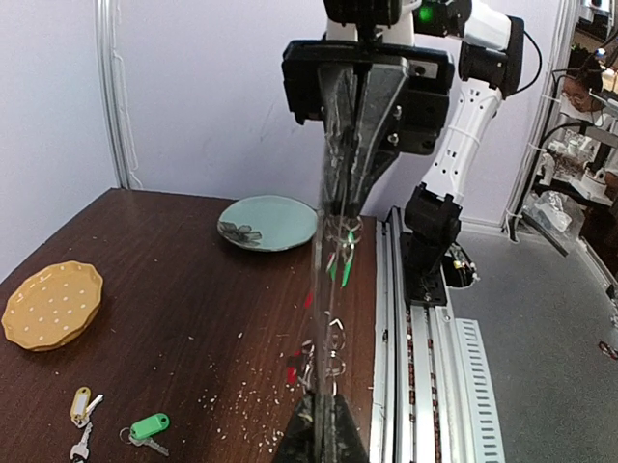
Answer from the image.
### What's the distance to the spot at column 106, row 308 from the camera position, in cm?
42.5

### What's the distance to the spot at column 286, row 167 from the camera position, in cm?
72.8

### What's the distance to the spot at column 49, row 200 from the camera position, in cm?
54.6

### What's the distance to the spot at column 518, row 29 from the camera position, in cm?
33.0

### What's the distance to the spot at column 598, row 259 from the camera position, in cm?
61.6

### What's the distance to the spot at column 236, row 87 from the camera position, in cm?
63.8

